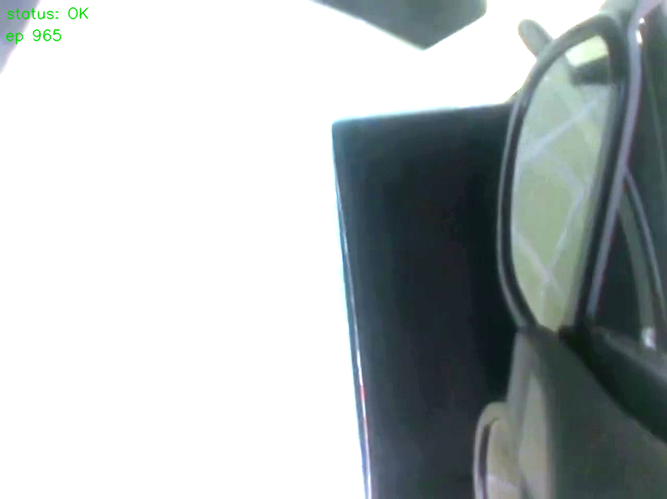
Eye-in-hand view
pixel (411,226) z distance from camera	23.4 cm
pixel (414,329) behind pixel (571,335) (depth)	12.3 cm
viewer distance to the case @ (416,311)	23.6 cm
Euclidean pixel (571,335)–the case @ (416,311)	12.3 cm
